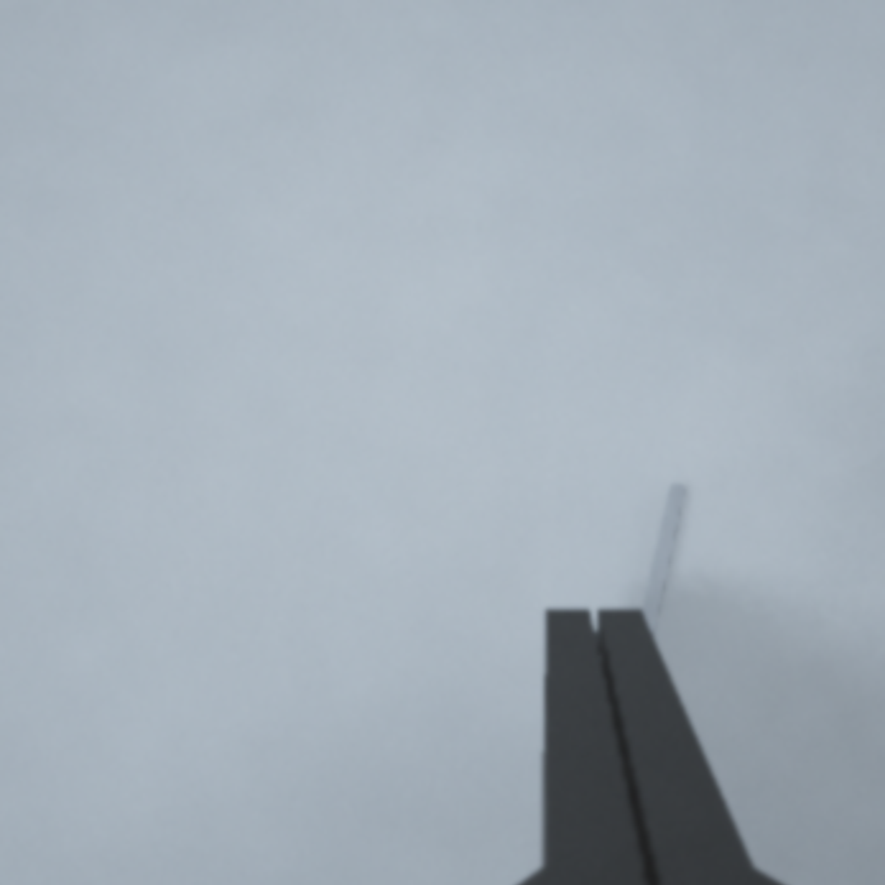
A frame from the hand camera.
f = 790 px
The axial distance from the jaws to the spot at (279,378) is 4 centimeters.
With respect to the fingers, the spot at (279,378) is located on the left.
